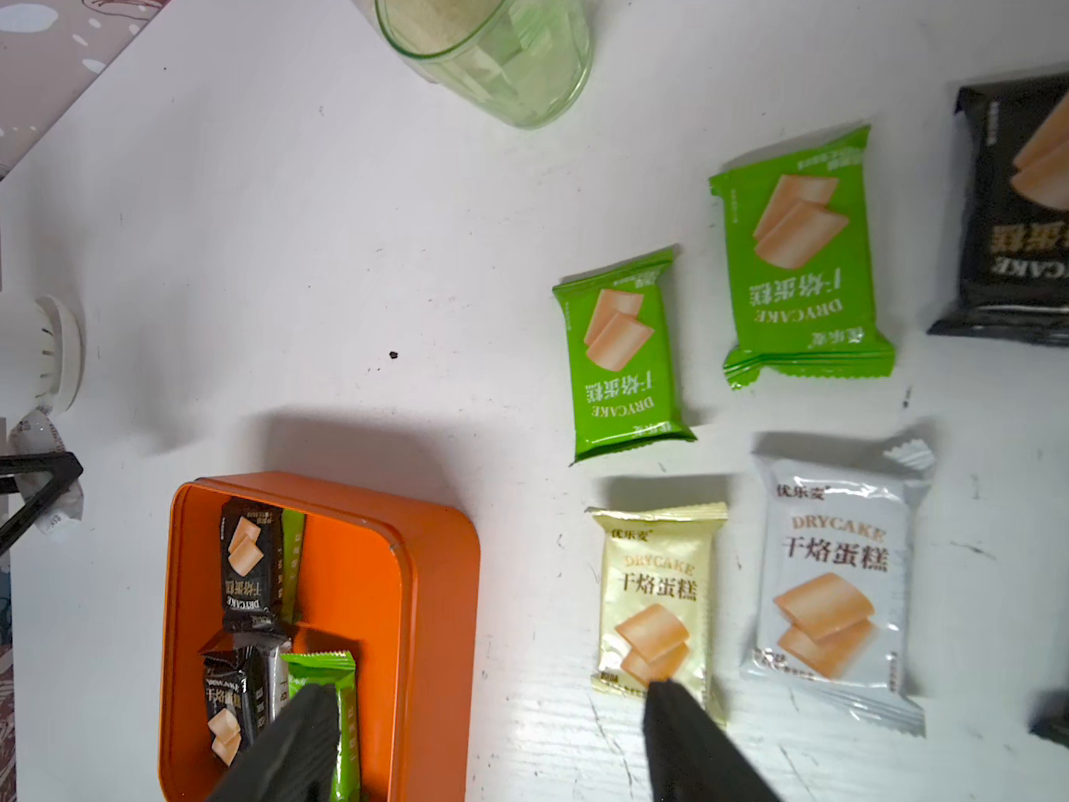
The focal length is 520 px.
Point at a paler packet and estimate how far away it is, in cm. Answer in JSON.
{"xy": [835, 554], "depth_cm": 17.9}
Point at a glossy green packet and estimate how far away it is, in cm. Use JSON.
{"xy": [795, 197], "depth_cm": 18.8}
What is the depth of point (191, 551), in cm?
31.7
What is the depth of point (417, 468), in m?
0.290
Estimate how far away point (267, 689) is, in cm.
31.6
